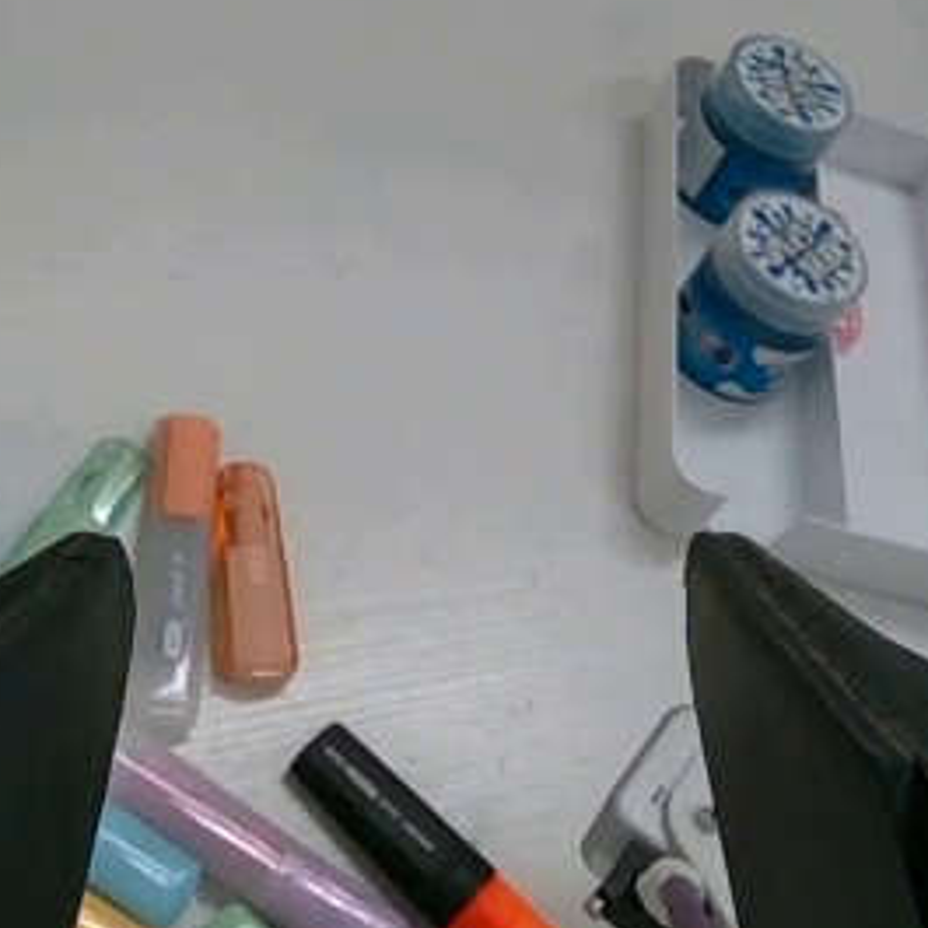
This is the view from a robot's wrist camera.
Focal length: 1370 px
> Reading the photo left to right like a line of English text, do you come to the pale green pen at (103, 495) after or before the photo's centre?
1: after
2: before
2
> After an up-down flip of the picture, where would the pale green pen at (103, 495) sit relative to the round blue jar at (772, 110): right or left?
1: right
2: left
2
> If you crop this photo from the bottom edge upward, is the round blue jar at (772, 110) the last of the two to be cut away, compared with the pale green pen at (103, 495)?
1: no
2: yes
2
